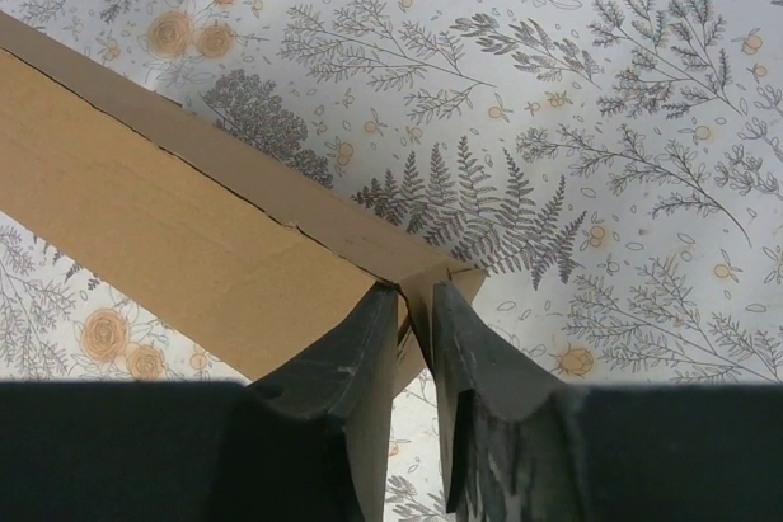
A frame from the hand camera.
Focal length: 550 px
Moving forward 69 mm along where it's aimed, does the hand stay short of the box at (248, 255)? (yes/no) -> No.
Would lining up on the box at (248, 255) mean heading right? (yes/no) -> No.
